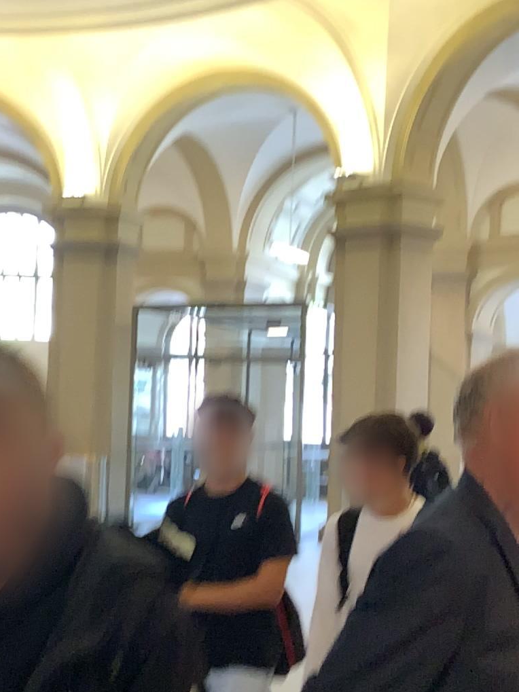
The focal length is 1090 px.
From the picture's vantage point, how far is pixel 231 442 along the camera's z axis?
11.5 ft

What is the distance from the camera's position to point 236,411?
3533 mm

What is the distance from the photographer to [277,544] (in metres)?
3.46

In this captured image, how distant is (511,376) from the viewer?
1716 millimetres

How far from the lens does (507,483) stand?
67.0 inches

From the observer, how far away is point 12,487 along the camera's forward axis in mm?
1273

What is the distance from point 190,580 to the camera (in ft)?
11.2
